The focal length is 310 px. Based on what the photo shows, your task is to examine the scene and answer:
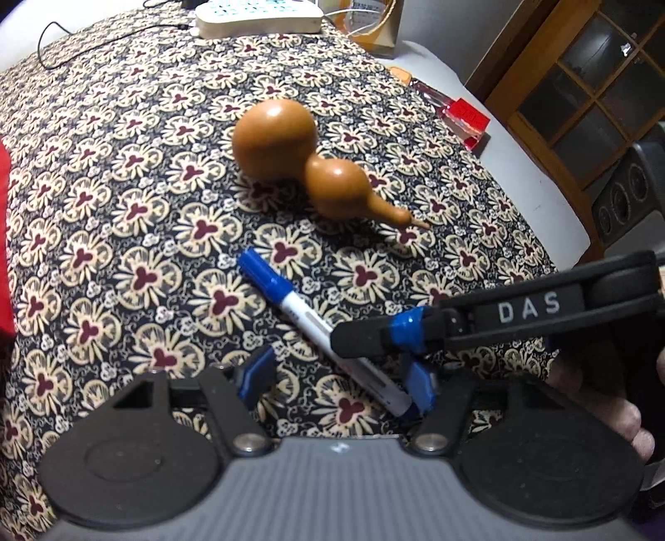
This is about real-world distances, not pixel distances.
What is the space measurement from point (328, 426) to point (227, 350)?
0.07 m

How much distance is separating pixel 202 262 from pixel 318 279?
0.07 metres

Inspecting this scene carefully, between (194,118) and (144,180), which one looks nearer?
(144,180)

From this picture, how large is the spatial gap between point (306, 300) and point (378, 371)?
5.8 centimetres

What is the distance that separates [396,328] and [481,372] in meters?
0.11

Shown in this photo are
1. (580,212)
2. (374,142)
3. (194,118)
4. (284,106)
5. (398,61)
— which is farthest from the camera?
(580,212)

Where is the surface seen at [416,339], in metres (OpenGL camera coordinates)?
(0.029, -0.025, -0.116)

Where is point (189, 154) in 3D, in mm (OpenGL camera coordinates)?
(-114, 90, -196)

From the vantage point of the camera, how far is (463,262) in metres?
0.23

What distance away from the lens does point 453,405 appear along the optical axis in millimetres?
74

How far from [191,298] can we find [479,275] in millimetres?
205

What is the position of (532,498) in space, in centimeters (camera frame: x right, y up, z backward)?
(3.4, -4.0, -3.6)

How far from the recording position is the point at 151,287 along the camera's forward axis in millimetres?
155

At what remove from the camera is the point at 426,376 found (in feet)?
0.34

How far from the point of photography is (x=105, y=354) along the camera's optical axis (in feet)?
0.42

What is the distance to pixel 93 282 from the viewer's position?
0.466 ft

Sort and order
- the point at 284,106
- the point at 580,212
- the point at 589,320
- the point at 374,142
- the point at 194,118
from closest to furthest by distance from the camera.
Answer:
the point at 589,320, the point at 284,106, the point at 194,118, the point at 374,142, the point at 580,212

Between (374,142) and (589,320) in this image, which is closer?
(589,320)

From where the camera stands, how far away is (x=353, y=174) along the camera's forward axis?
0.18 m

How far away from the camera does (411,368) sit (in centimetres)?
12.3

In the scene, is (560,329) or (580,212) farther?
(580,212)

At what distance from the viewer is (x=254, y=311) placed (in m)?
0.17

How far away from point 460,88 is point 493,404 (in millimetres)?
821
